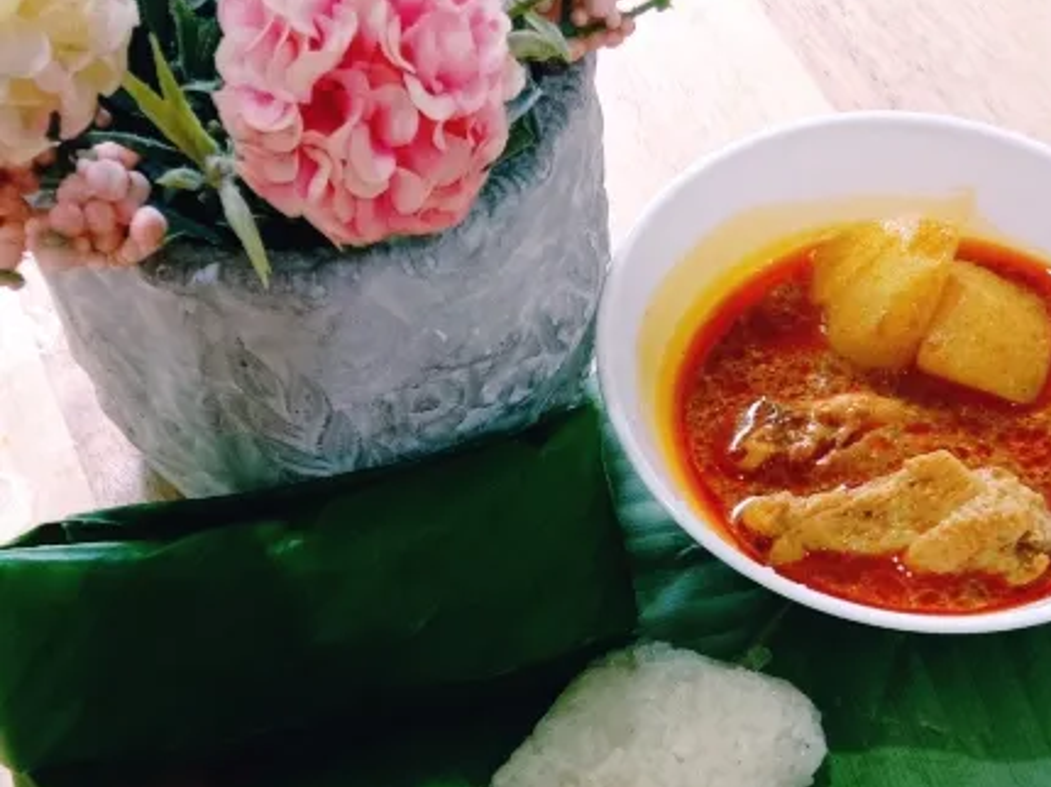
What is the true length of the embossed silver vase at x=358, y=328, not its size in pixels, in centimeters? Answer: 11.2 cm.
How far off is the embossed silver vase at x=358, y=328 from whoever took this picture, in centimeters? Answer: 53.2 cm.
